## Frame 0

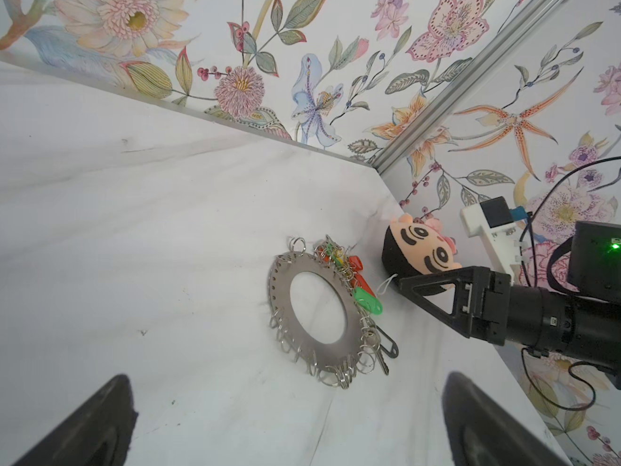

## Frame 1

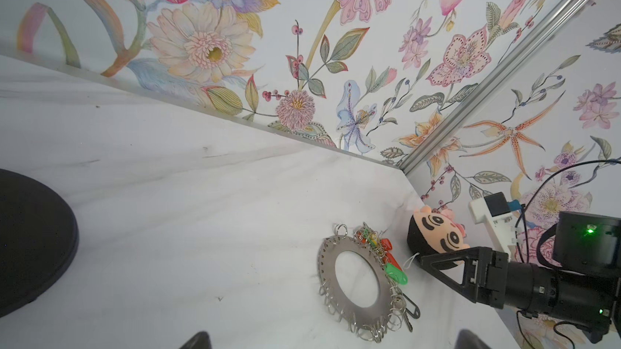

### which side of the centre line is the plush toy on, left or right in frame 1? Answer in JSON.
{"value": "right"}

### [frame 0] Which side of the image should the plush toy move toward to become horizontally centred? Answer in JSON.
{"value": "left"}

